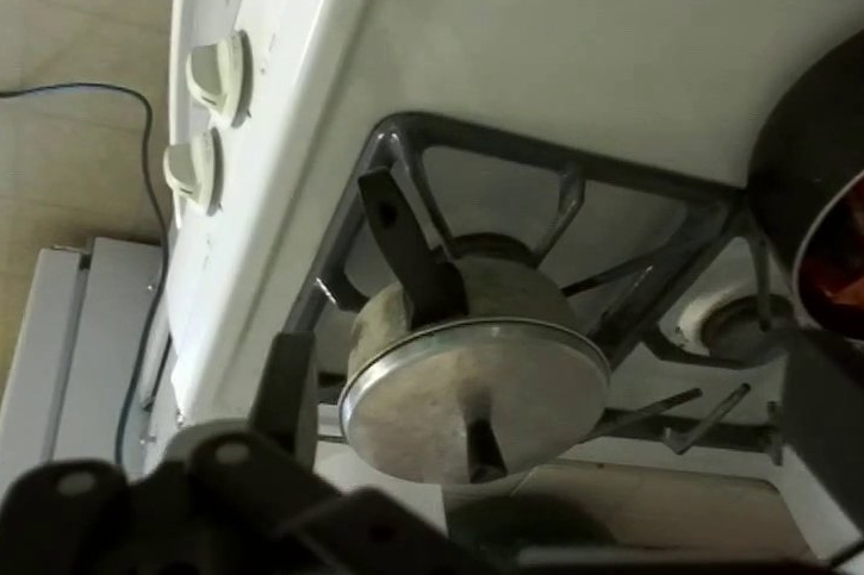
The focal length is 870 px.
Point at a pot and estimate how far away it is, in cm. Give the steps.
Pixel: (478, 372)
Endpoints: (354, 322), (590, 341)
Apparent size = √((590 − 354)² + (341 − 322)²) = 237 px
Actual size ≈ 13.3 cm
Distance from the camera = focal length × actual size ÷ apparent size = 870 × 13.3 ÷ 237 = 48.8 cm
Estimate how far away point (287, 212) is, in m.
0.49
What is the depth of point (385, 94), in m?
0.45
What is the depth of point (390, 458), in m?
0.52
